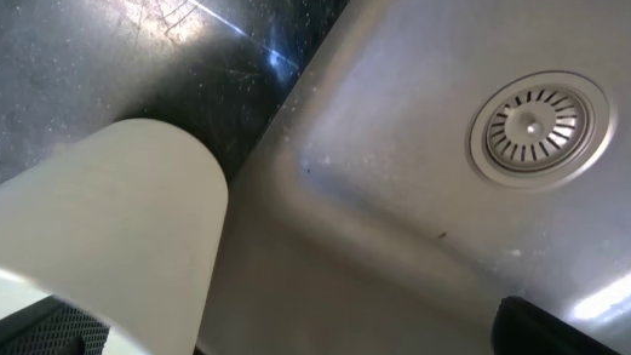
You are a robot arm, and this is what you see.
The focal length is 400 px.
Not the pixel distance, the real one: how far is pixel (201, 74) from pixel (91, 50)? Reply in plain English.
It's about 4.0 centimeters.
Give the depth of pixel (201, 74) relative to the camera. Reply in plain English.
I'd say 13.9 centimeters.
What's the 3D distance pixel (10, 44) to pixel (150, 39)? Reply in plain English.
Estimated: 5.2 centimeters.
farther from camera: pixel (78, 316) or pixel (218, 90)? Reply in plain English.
Pixel (218, 90) is the more distant one.
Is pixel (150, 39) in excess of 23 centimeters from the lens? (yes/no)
no
